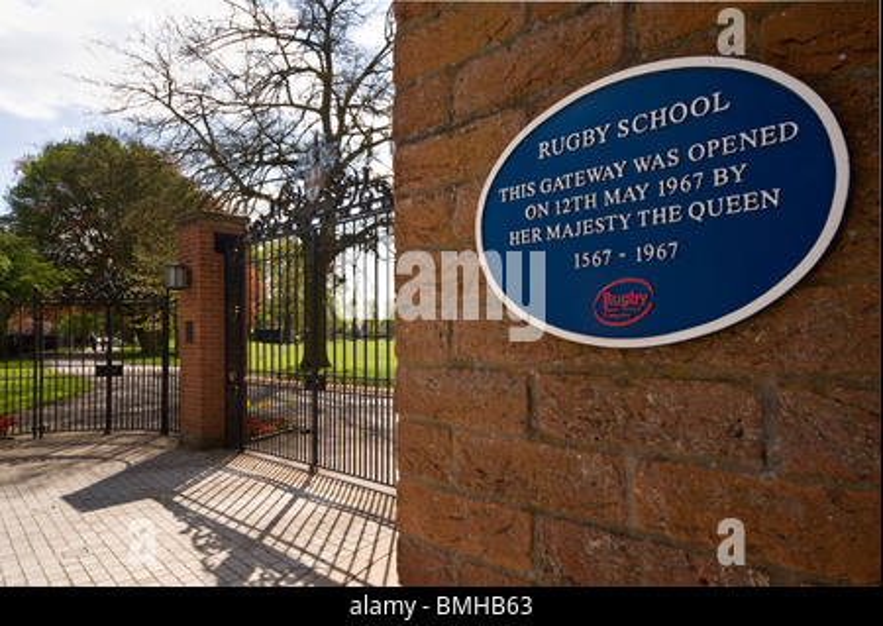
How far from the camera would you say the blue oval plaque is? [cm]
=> Looks like 52.0 centimeters.
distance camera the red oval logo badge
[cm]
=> 53.1 centimeters or so.
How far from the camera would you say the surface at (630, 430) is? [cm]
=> About 52.3 centimeters.
